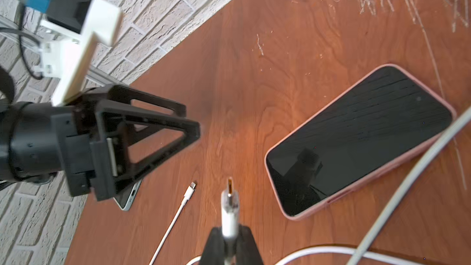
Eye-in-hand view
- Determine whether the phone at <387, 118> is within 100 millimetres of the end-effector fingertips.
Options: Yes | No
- No
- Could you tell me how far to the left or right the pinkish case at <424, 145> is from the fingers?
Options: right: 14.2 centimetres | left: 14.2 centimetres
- right: 14.2 centimetres
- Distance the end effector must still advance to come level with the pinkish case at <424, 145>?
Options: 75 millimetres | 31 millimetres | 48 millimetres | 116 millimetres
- 75 millimetres
